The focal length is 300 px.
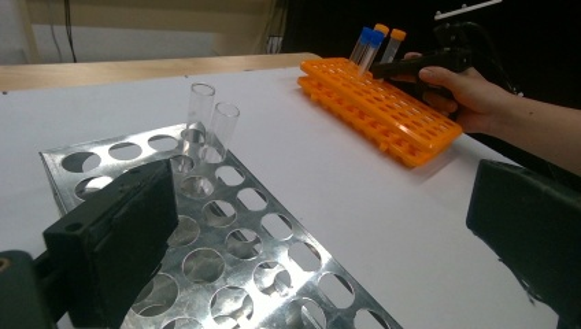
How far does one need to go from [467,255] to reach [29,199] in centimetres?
39.0

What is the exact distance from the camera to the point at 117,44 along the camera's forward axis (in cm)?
162.0

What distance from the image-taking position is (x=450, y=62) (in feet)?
1.375

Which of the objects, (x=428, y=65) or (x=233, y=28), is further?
(x=233, y=28)

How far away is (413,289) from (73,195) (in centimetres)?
25.4

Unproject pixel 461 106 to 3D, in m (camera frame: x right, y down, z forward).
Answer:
(0.264, -0.091, 0.458)

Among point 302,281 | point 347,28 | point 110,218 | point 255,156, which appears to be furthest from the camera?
point 347,28

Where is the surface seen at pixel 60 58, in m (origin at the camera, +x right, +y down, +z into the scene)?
(-0.995, -0.462, 1.278)

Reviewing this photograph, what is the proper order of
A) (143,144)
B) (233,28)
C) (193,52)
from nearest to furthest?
(143,144)
(233,28)
(193,52)

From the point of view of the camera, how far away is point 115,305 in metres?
0.064

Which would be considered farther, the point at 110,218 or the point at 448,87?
the point at 448,87

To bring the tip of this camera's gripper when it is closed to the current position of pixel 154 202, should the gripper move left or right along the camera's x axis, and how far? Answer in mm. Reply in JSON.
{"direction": "left", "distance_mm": 45}

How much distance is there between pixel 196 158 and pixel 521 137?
450 millimetres

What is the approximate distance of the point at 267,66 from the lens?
1.958ft

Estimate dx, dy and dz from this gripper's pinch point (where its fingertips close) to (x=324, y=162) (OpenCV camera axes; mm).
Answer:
(31, -5, 249)

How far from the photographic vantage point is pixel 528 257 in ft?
0.240

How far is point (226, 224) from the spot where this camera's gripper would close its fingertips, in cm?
7.4

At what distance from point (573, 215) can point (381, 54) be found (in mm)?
1322

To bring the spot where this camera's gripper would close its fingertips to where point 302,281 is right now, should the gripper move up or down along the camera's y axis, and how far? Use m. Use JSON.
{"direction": "down", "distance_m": 0.056}

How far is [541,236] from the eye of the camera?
0.229 feet

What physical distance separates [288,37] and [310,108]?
1.219 m

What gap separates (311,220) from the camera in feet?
0.926

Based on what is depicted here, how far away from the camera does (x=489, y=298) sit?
265 mm

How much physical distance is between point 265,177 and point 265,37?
173.5 centimetres

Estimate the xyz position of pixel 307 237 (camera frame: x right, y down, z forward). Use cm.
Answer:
(1.0, 4.2, 16.9)

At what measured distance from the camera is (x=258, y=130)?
37.5 cm

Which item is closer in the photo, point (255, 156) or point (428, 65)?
point (255, 156)
